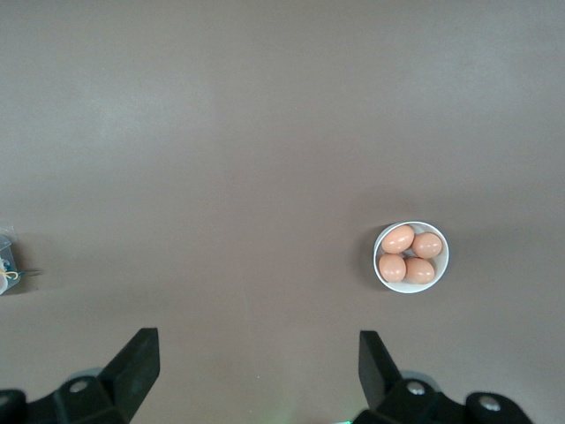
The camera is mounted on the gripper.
Input: Which one would leave less free room on a small plate if set down on it, the egg at [399, 238] or the white bowl at [440, 261]?
Output: The white bowl
Input: For someone facing the lens head-on, which arm, right or left, could reach the white bowl at [440, 261] without crossing their body?
Output: Left
